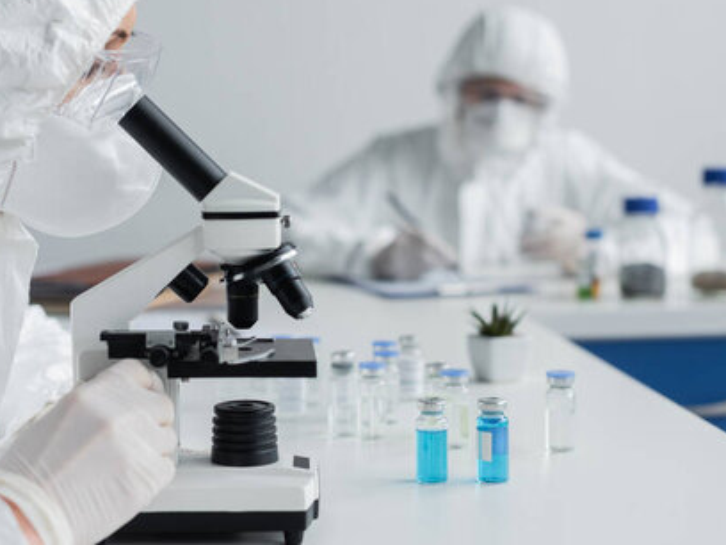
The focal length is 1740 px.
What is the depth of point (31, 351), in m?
1.320
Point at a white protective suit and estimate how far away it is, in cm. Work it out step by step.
Location: (470, 178)
Endpoints: (292, 239), (577, 132)
Size in pixels = sqrt((577 - 292)**2 + (239 - 132)**2) = 304 px
True size ~ 41.5 cm
Depth = focal length * true size / size in pixels = 1740 * 41.5 / 304 = 237.5 cm
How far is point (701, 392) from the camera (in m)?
1.690
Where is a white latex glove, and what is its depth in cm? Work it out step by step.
Location: (411, 257)
Endpoints: (371, 262), (452, 250)
Size in pixels = sqrt((452 - 371)**2 + (262 - 250)**2) = 82 px
True size ~ 9.1 cm
Depth = focal length * true size / size in pixels = 1740 * 9.1 / 82 = 193.1 cm
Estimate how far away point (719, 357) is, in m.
1.694
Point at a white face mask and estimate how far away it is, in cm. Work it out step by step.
Location: (88, 154)
Endpoints: (47, 232), (148, 40)
Size in pixels = sqrt((148 - 47)**2 + (232 - 40)**2) = 217 px
True size ~ 15.1 cm
Depth = focal length * true size / size in pixels = 1740 * 15.1 / 217 = 121.1 cm
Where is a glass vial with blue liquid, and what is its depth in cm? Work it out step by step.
Location: (431, 440)
Endpoints: (431, 481), (433, 398)
Size in pixels = sqrt((433 - 431)**2 + (481 - 398)**2) = 83 px
True size ~ 5.5 cm
Depth = focal length * true size / size in pixels = 1740 * 5.5 / 83 = 115.3 cm
